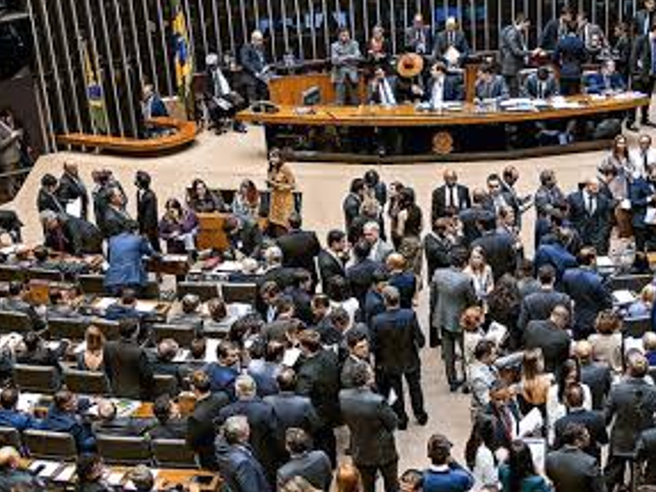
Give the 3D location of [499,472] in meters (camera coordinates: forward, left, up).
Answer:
(7.54, -1.10, -1.45)

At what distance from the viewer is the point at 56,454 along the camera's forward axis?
9.20 m

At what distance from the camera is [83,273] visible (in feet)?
41.2

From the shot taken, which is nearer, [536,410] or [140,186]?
[536,410]

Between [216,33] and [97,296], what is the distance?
343 inches

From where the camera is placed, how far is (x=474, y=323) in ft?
30.5

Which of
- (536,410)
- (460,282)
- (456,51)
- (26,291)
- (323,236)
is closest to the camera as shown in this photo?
(536,410)

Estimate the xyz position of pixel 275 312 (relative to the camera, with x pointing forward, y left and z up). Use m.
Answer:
(10.00, 0.43, -0.55)

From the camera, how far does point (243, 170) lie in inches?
677

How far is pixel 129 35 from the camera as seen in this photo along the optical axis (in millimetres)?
19578

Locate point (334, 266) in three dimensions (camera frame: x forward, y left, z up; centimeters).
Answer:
(1105, -7, -19)

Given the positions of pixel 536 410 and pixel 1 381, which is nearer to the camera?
pixel 536 410

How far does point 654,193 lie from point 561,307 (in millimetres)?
4365

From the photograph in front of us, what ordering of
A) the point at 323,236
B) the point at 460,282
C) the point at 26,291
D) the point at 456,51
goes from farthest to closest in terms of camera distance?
the point at 456,51 > the point at 323,236 > the point at 26,291 > the point at 460,282

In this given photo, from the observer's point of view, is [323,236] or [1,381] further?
[323,236]

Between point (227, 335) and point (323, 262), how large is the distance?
4.44 ft

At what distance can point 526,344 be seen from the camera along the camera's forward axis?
369 inches

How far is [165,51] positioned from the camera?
19938 millimetres

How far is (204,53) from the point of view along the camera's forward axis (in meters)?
20.1

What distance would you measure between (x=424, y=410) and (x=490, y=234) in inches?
76.3

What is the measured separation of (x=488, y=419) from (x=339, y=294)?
10.5 feet

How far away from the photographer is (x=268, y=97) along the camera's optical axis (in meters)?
18.6

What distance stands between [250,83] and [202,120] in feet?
4.46
